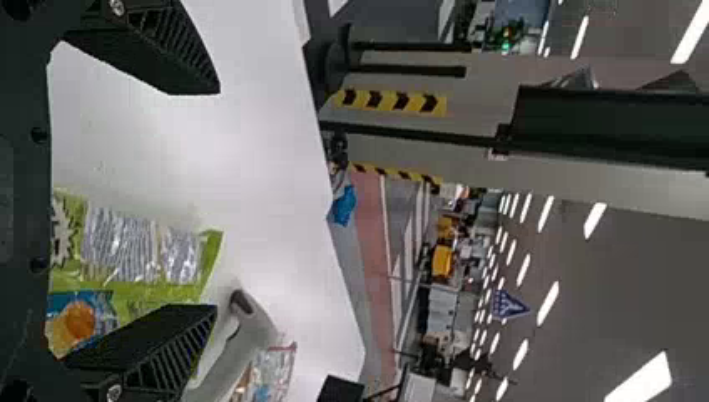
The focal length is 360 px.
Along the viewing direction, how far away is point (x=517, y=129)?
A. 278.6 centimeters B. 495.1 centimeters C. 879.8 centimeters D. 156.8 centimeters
D
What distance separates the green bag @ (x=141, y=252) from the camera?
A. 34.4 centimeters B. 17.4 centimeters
A
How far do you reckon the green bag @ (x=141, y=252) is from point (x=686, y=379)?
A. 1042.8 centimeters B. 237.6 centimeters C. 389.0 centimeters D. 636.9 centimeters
C
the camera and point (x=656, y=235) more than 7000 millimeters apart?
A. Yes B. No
B
